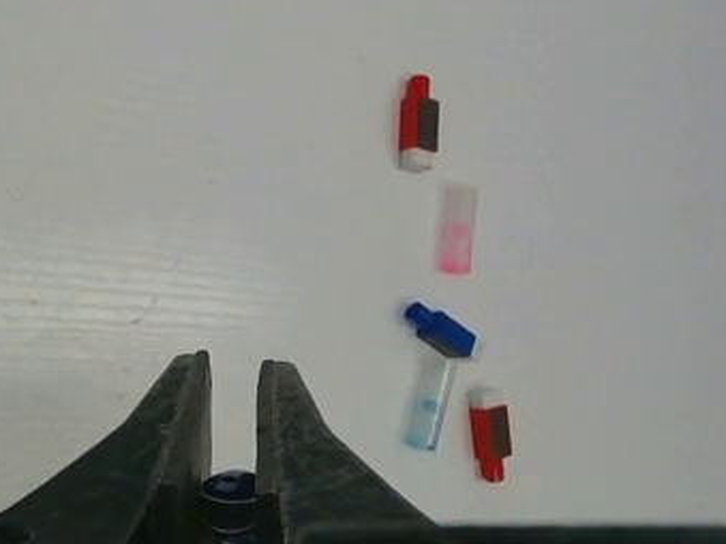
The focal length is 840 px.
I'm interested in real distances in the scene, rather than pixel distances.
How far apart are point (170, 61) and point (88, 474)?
0.231 meters

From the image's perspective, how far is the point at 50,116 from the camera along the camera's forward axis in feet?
0.864

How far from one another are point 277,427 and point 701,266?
46.4 centimetres

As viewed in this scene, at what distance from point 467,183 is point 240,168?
4.83 inches

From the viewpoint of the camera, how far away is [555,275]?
0.427 metres

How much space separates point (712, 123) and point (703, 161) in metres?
0.028

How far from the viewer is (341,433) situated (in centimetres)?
33.1

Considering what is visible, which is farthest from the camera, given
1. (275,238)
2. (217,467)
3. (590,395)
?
(590,395)

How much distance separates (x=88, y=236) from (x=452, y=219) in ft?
0.565

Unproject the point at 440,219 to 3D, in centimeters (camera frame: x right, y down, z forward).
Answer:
(3.3, -2.3, 37.7)

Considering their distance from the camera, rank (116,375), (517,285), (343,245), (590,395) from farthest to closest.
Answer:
(590,395) → (517,285) → (343,245) → (116,375)

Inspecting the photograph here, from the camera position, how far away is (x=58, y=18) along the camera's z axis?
0.268m

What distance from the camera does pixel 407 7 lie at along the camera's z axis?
1.229ft

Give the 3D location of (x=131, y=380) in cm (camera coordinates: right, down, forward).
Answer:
(-7.8, 3.6, 27.5)

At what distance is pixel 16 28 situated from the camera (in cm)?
25.8

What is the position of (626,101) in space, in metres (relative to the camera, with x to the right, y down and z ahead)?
(0.143, -0.094, 0.480)

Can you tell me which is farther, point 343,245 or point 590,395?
point 590,395

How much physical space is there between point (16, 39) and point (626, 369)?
34.5 cm

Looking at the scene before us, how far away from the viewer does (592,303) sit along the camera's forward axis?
0.445 meters

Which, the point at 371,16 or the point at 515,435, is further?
the point at 515,435

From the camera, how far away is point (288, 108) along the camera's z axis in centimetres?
32.7

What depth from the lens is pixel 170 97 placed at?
0.962 ft

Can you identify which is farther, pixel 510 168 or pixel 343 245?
pixel 510 168
